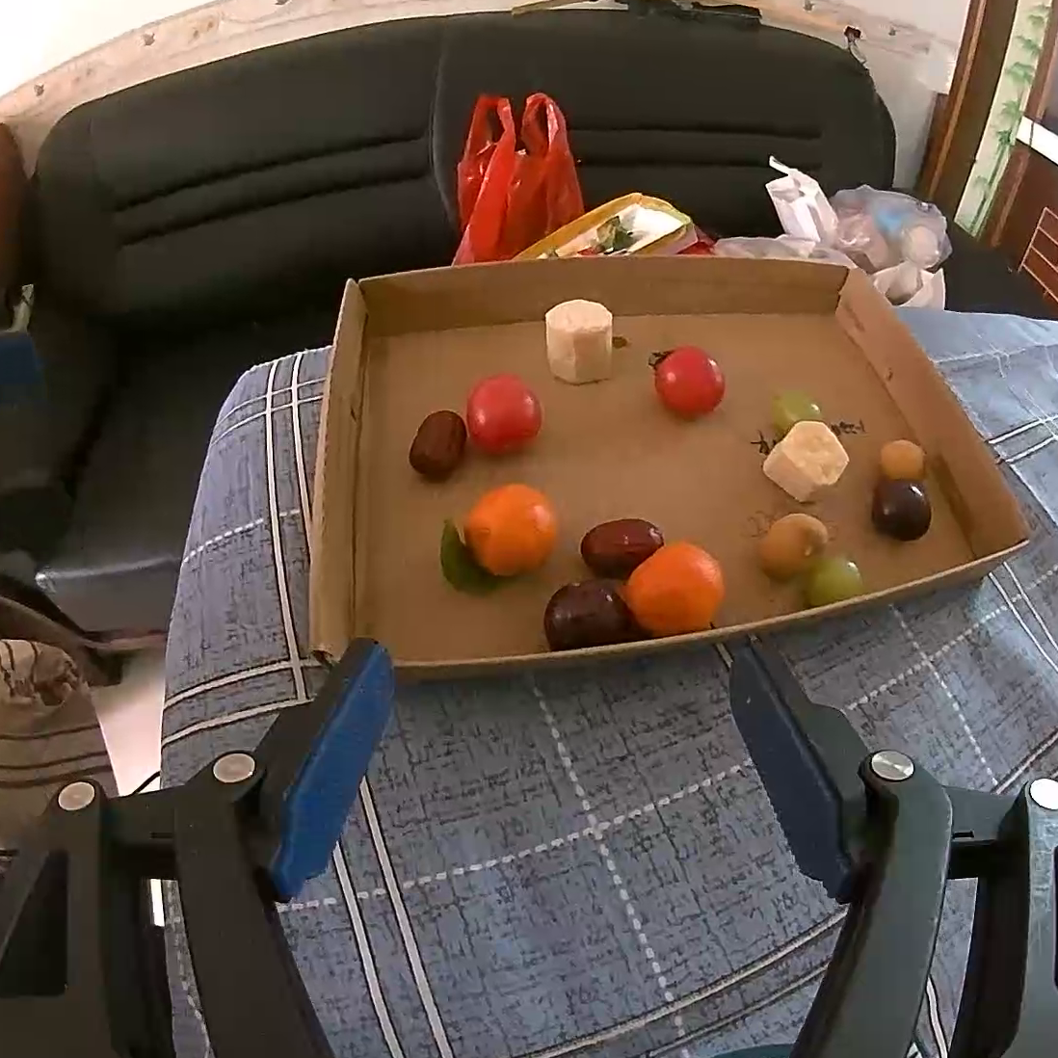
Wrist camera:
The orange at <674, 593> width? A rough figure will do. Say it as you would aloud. Three centimetres
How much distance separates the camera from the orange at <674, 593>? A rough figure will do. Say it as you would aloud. Twenty centimetres
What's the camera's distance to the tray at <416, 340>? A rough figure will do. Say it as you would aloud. Thirty-one centimetres
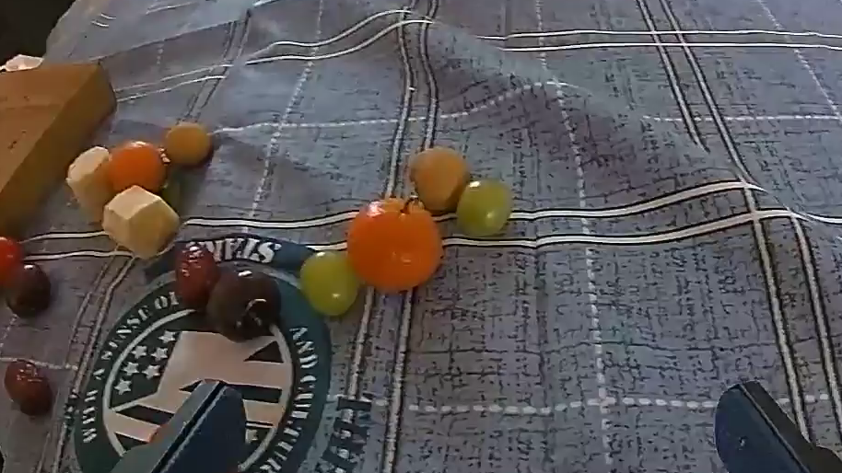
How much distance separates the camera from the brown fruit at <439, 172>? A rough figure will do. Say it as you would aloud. Twenty-four centimetres
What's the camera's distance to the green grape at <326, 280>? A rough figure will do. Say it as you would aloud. Twenty-one centimetres
